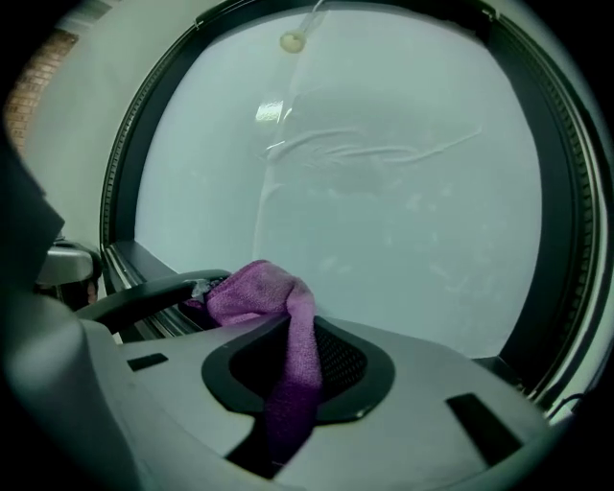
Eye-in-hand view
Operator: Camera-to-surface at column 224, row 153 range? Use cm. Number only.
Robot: 14.9
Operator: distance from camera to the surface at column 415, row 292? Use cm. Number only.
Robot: 11.4
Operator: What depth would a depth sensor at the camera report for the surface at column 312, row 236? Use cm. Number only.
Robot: 13.3
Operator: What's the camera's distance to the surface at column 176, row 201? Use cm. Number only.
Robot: 17.7
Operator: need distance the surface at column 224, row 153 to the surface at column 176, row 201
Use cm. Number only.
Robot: 11.7
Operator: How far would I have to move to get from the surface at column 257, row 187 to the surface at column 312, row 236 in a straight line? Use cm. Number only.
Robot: 7.8
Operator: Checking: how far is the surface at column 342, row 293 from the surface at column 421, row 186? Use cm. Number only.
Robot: 12.4
